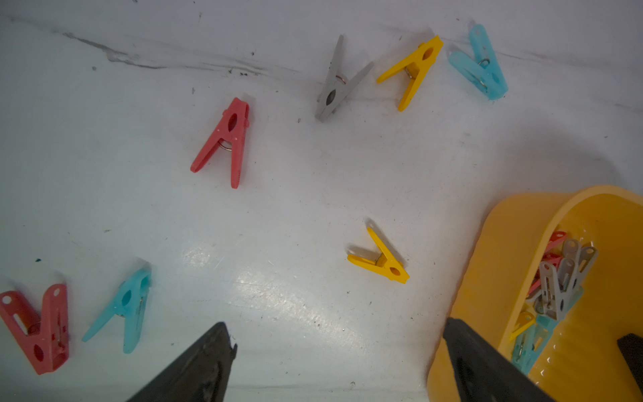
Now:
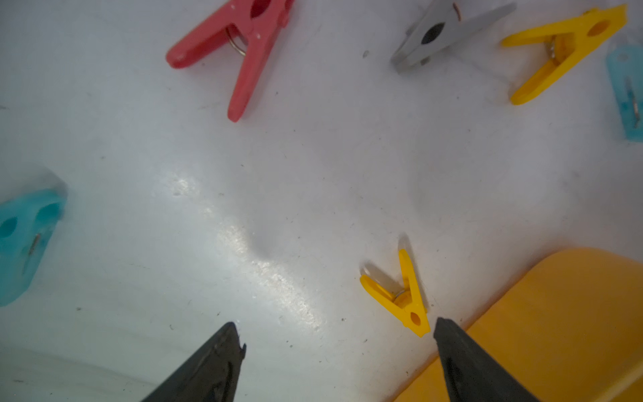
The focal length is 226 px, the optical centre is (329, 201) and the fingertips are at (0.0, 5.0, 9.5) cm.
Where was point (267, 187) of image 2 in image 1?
[267, 219]
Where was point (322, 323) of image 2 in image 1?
[334, 300]
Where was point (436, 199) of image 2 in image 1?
[378, 186]
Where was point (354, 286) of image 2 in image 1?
[346, 265]
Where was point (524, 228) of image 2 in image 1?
[449, 182]
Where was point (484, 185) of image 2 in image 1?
[407, 165]
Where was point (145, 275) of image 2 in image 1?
[208, 305]
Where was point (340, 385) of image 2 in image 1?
[365, 344]
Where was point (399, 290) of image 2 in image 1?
[378, 256]
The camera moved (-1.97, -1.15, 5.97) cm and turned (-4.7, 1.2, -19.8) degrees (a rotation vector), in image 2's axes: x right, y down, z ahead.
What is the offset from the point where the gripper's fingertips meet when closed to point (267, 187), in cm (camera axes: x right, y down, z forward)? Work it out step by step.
Match in image 1: (267, 219)
Lens distortion: small
Without the rotation = (267, 219) rotated by (4.7, -1.2, 19.8) degrees = (263, 178)
Shift in y = 178 - 187 = -9 px, too small to triangulate
Estimated depth ≈ 11.3 cm
Right of the camera = (x - centre x) × depth / focal length = (267 - 329) × 11.3 / 226 = -3.1 cm
Down from the camera = (y - centre y) × depth / focal length = (187 - 201) × 11.3 / 226 = -0.7 cm
From the fingertips = (right, down, depth) - fingertips = (-3.1, -0.7, 11.3) - (0.0, 5.0, 9.5) = (-3.1, -5.7, 1.8) cm
Between the fingers? no
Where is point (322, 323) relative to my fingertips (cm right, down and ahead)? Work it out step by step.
Match in image 1: (334, 300)
Lens distortion: small
Without the rotation = (334, 300) rotated by (4.7, -1.2, 19.8) degrees = (300, 274)
Shift in y = 274 - 323 = -49 px
Pixels from centre = 274 - 201 = 73 px
Depth = (focal length × move down - pixels from centre × move ahead) / shift = (226 × (-1.15) - 73 × 5.97) / (-49) = (-259.9 - 435.81) / (-49) = -695.71 / (-49) = 14.2 cm
Right of the camera ≈ -0.4 cm
Down from the camera ≈ 7.2 cm
From the fingertips = (right, down, depth) - fingertips = (-0.4, 7.2, 14.2) - (0.0, 5.0, 9.5) = (-0.4, 2.2, 4.7) cm
Between the fingers? no
